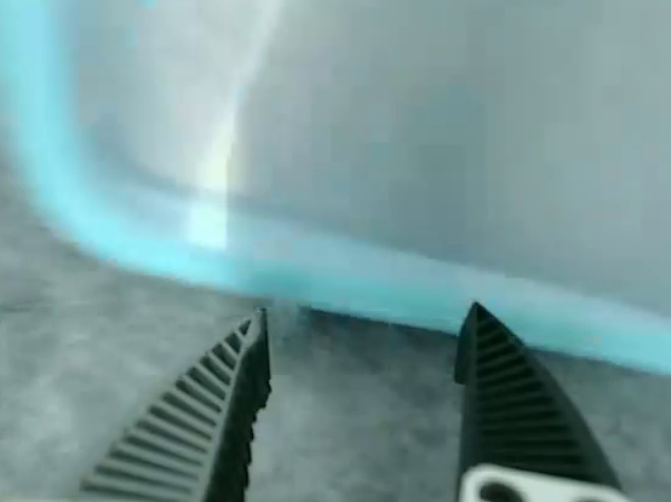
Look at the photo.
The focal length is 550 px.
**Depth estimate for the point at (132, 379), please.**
0.136 meters.

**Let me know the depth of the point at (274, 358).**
0.139 meters.

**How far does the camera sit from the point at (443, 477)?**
0.142 meters.

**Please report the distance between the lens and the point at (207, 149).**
0.140 meters.

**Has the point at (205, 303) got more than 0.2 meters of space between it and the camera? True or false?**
False.

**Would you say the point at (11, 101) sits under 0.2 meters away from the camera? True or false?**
True.

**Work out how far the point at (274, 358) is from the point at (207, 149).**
0.056 meters.

